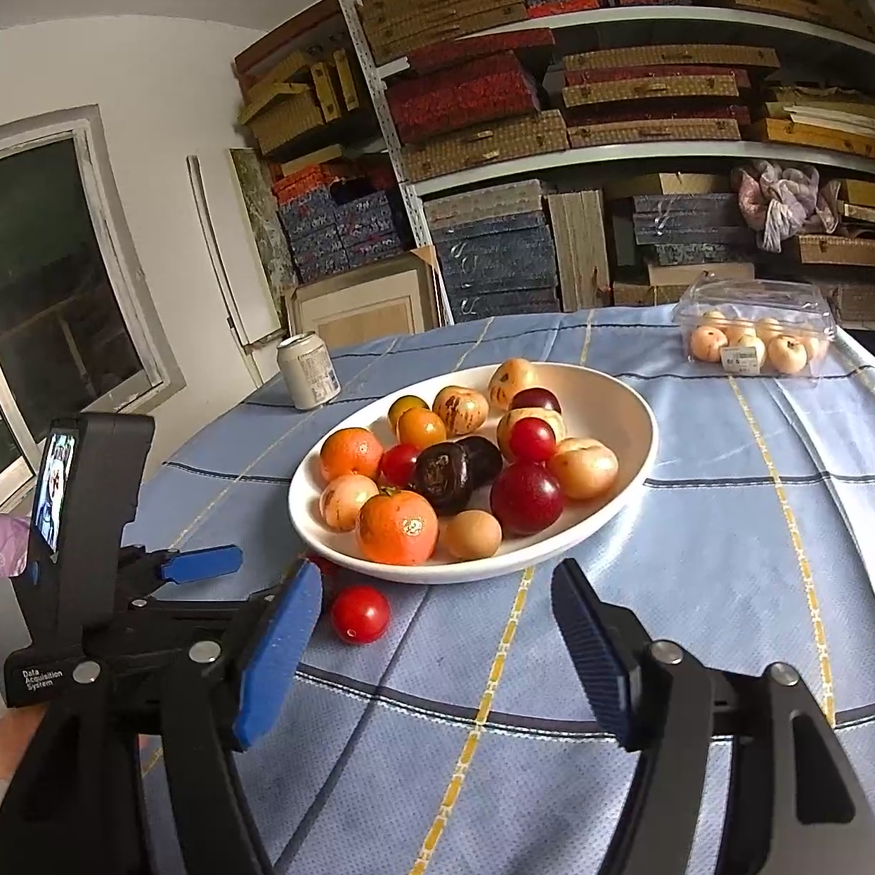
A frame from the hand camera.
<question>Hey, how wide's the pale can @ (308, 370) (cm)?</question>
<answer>6.5 cm.</answer>
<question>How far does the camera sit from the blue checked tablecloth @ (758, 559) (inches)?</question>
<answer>7.0 in.</answer>
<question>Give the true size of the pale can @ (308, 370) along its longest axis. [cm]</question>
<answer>9.4 cm.</answer>
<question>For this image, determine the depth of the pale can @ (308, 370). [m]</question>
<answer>0.509 m.</answer>
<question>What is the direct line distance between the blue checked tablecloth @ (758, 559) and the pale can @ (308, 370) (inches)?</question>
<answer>19.4 in.</answer>
